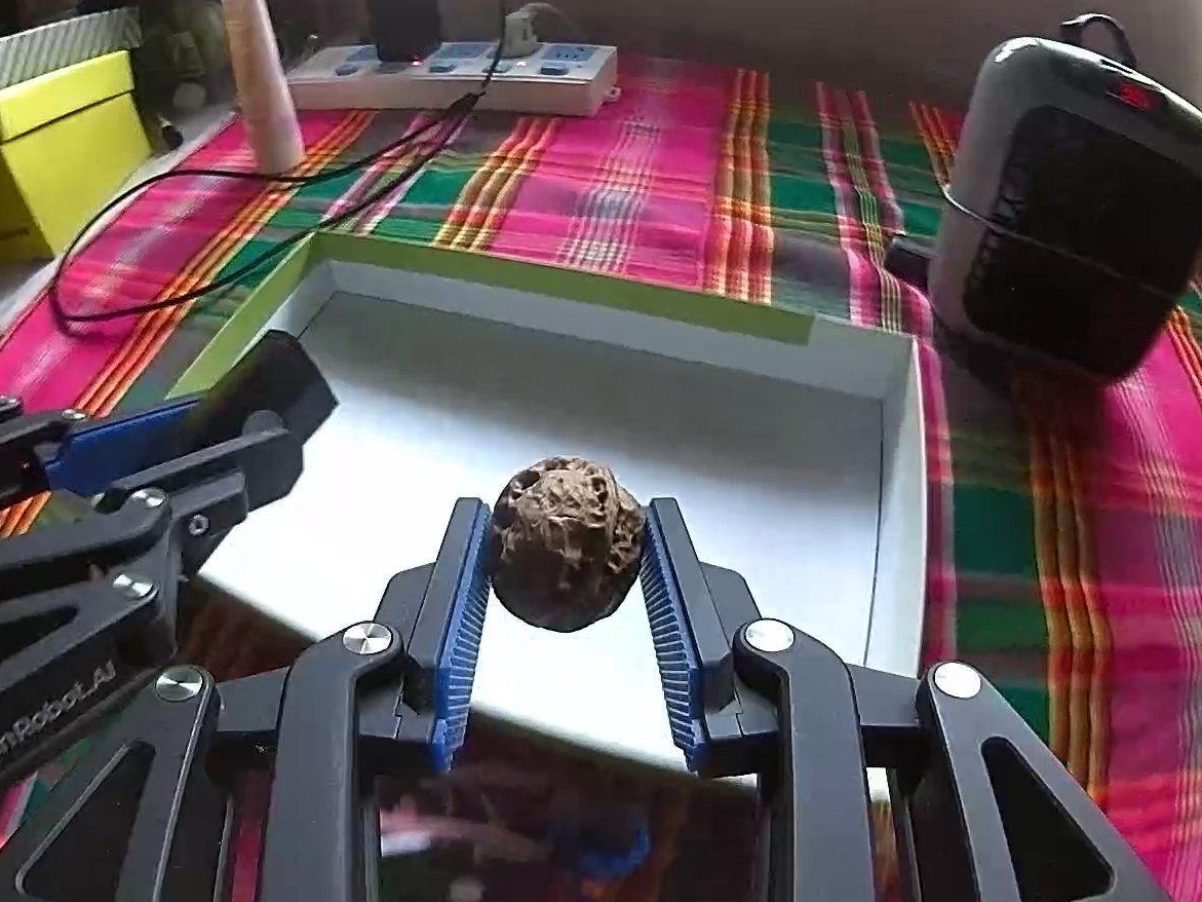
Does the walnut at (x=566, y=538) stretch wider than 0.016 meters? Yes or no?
yes
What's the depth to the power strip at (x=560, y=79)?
37.4 centimeters
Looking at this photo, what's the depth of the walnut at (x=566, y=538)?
10.0 centimeters
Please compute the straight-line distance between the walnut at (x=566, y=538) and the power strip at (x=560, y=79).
34.2 centimeters
